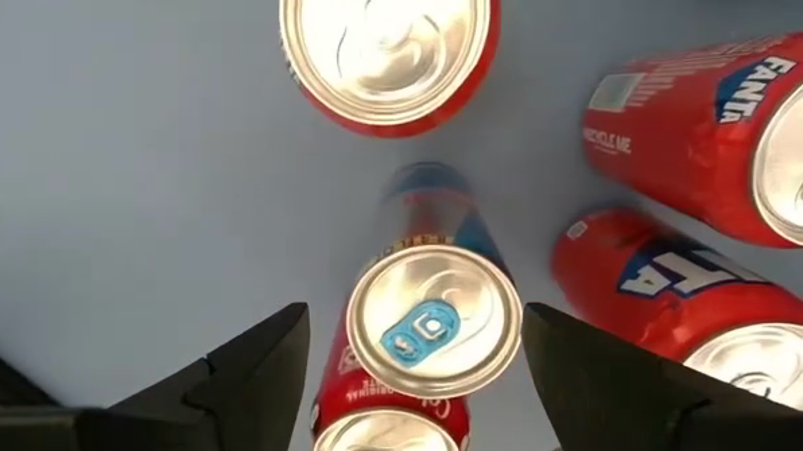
If the image is cropped to the columns between its right edge and the red can seen at 693,116's center, is the blue-tab can seen at 433,322's center inside the crop?
Answer: no
If things can only be pushed rightward in the camera's view, which of the blue-tab can seen at 433,322 or the red can seen at 693,116 should be pushed to widen the gap between them?
Answer: the red can
Rotating the picture 90 degrees counterclockwise, which would sit farther right, the red can seen at 693,116 or the blue-tab can seen at 433,322?
Answer: the blue-tab can
